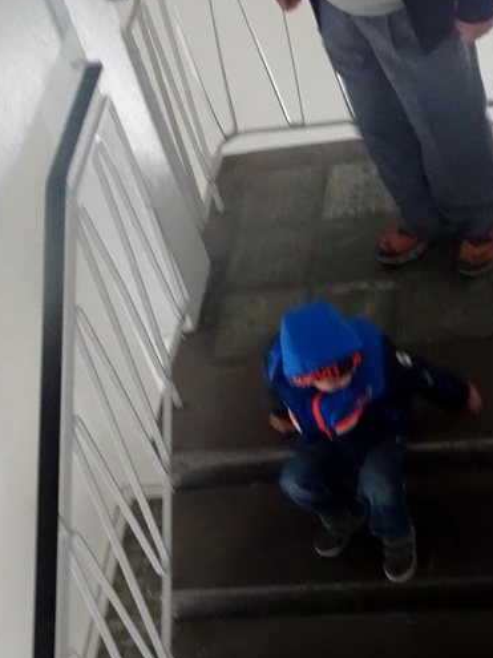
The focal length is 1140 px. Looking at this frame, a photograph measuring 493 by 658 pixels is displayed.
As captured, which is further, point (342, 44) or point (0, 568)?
point (0, 568)

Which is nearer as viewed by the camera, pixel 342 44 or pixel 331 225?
pixel 342 44

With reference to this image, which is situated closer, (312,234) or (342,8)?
(342,8)

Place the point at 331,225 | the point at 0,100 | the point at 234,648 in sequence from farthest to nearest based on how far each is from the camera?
the point at 331,225, the point at 234,648, the point at 0,100

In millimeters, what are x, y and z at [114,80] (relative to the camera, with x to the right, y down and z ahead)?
(-354, -667, 3037)

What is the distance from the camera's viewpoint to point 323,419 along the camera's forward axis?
8.37ft

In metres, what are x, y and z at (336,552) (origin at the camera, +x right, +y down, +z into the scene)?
(0.23, 0.55, 2.91)

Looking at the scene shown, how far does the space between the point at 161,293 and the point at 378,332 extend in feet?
2.87

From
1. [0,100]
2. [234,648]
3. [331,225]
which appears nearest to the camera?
[0,100]

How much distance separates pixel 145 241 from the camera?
9.67 ft

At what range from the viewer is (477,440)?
9.42ft

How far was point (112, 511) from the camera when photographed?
441 cm

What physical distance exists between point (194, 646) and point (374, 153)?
1350 millimetres

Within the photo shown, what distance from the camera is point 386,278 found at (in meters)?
3.26

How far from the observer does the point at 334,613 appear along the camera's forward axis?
293 cm

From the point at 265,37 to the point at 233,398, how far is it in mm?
2445

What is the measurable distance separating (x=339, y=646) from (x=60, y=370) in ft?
3.64

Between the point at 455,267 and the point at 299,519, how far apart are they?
83cm

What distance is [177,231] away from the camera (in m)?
3.23

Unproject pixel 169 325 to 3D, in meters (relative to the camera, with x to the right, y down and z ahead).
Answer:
(-0.22, -0.01, 3.34)

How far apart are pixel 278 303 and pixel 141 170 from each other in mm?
583

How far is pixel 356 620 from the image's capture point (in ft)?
9.54

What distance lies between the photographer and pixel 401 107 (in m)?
2.91
